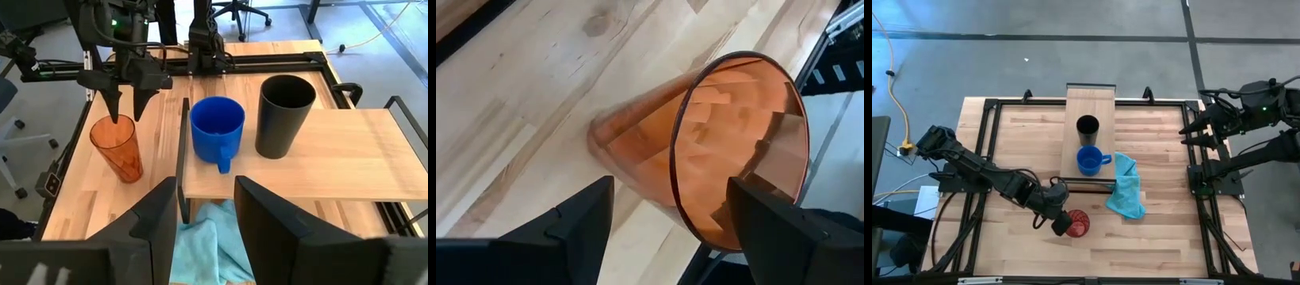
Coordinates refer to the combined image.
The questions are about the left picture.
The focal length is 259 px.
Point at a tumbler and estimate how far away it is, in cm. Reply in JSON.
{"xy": [119, 148], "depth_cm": 49.7}
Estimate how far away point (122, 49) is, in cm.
42.8
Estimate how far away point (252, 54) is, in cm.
90.9
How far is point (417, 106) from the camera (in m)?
1.776
